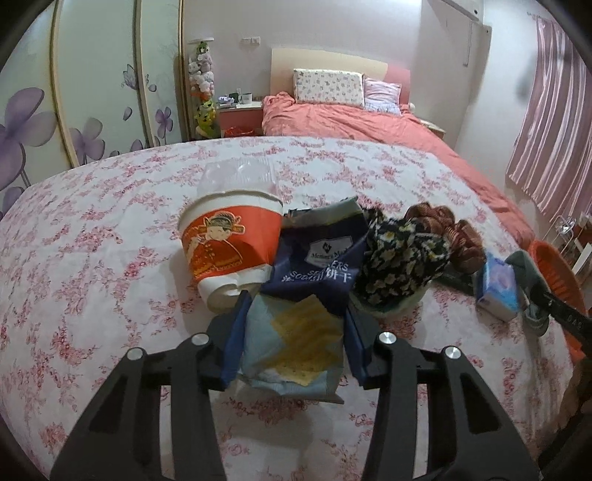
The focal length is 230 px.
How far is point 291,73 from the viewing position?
170.2 cm

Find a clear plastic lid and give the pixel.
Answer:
(237, 178)

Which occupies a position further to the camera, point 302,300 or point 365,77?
point 365,77

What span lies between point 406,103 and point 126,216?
2.67 meters

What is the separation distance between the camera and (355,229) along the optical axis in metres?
0.12

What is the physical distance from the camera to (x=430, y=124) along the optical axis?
2037mm

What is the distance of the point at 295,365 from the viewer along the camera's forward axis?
0.306ft

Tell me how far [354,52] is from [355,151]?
7.209 feet

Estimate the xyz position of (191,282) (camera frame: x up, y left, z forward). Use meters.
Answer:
(-0.032, 0.082, 0.165)

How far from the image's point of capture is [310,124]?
4.191 ft

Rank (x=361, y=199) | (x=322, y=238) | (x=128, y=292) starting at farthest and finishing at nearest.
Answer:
(x=361, y=199), (x=128, y=292), (x=322, y=238)

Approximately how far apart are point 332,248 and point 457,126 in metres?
3.42

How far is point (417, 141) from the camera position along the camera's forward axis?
4.333ft

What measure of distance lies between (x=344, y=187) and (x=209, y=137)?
213.9 centimetres

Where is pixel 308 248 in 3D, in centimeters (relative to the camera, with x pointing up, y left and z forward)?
(-0.4, -0.7, 12.4)

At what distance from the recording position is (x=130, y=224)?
0.21 meters

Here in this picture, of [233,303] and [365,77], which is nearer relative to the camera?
[233,303]

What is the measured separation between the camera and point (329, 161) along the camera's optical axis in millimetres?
330
